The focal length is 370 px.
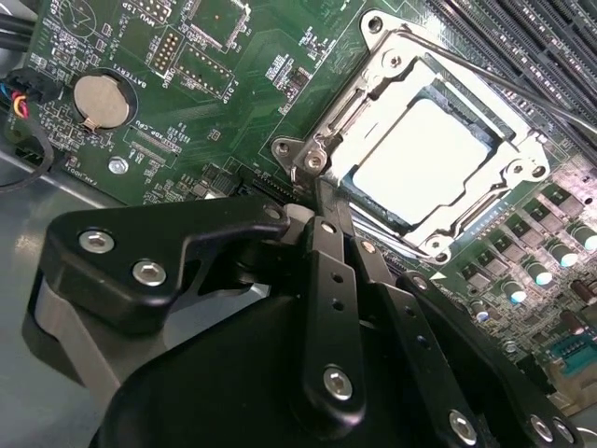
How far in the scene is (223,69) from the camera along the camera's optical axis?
0.137m

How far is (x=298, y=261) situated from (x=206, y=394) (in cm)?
5.5

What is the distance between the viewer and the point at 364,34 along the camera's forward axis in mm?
130

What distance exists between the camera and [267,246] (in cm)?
11.1

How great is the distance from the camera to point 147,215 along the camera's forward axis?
3.45 inches

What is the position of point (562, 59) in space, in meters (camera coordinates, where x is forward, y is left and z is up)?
(0.134, -0.097, 0.059)

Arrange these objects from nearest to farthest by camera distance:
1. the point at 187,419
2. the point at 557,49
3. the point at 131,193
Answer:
the point at 187,419 → the point at 557,49 → the point at 131,193

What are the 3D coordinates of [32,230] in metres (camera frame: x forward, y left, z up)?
(0.162, 0.118, -0.004)

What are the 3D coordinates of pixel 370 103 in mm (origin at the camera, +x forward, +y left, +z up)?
(137, -27, 44)

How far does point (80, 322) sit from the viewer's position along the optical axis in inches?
2.71

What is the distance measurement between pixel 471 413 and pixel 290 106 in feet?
0.381

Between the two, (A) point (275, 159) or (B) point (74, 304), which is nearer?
(B) point (74, 304)

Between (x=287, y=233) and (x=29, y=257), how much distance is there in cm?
13.3

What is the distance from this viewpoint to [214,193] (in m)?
0.145

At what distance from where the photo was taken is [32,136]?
147 millimetres

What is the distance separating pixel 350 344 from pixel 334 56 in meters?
0.105

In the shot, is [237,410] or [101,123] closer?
[237,410]

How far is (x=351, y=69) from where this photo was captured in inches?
5.41

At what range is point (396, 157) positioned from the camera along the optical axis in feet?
0.481

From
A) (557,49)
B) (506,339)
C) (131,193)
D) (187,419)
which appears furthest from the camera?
(506,339)

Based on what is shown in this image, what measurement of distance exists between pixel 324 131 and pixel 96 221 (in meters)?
0.091

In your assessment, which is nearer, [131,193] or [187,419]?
[187,419]

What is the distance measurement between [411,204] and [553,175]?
64 millimetres
